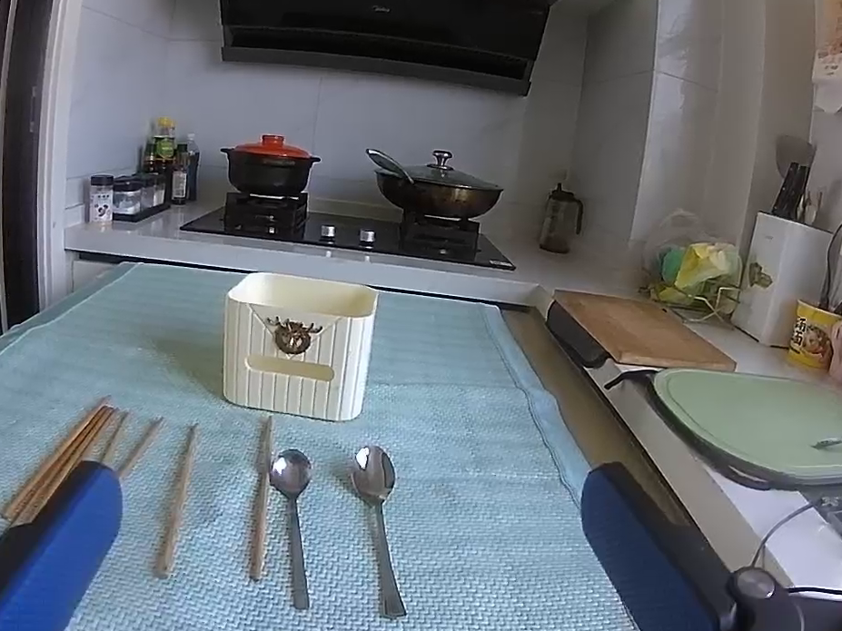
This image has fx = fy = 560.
Please compare the cream utensil holder seen at [294, 336] and the black pot seen at [259, 168] and say which is nearer to the camera. the cream utensil holder
will need to grip the cream utensil holder seen at [294, 336], how wide is it 6.3 inches
What's the actual width across the black pot seen at [259, 168]? 8.2 inches
For this image, determine the depth of the wooden board seen at [638, 331]. 31.3 inches
Please determine how far apart the cream utensil holder seen at [294, 336] and the wooden board seen at [638, 331] are. 21.6 inches
